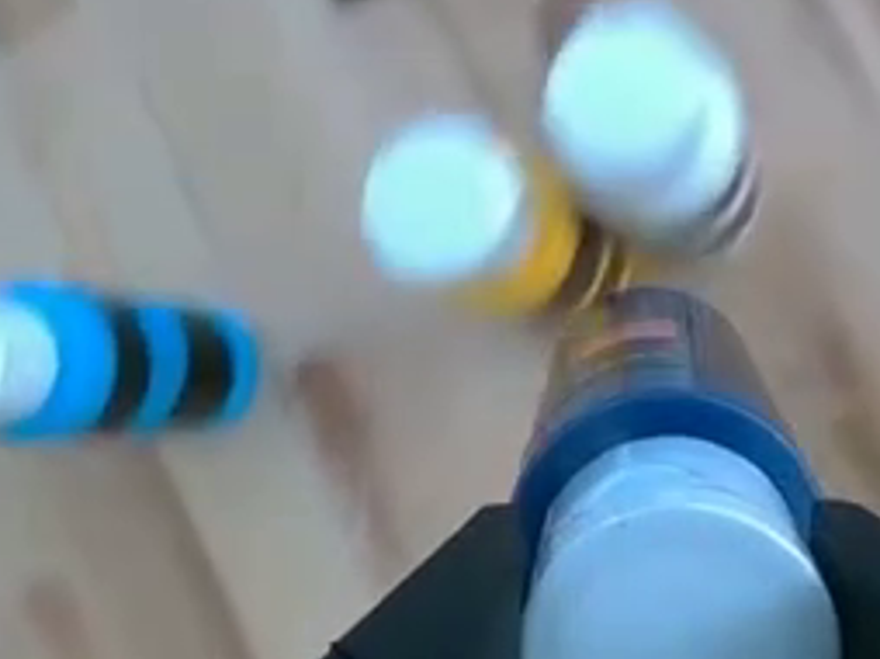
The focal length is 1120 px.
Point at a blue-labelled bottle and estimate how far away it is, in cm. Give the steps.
Location: (29, 362)
Edges: (65, 282), (65, 435)
Size in the image = 435 - 282 = 153 px
True size: about 3.3 cm
Distance from the camera = focal length * true size / size in the image = 1120 * 3.3 / 153 = 24.2 cm
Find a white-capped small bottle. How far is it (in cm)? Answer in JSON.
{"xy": [642, 112], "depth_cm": 18.2}
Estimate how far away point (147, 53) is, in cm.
31.7
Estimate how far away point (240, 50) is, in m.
0.310
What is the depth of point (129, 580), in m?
0.312
